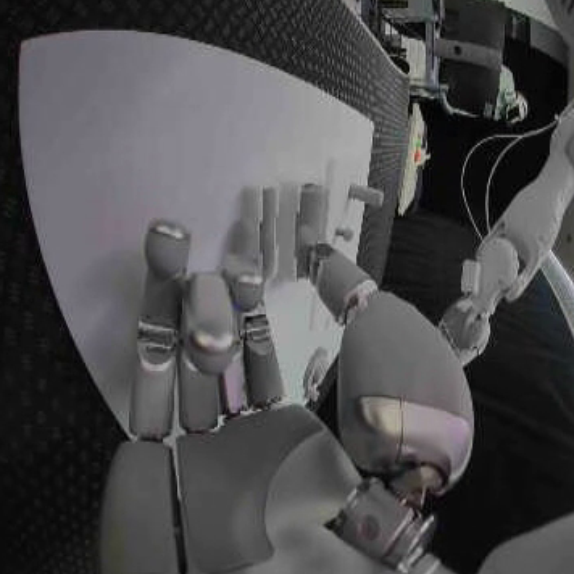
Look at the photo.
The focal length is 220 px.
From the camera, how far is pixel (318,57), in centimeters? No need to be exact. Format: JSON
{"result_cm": 15}
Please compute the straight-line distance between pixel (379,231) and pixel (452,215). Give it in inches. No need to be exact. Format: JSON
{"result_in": 105}
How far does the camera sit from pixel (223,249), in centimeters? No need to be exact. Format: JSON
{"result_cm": 13}
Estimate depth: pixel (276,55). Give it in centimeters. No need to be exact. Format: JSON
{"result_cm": 11}
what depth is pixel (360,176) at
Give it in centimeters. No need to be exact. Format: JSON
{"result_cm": 28}
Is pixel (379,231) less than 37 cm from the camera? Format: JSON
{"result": false}
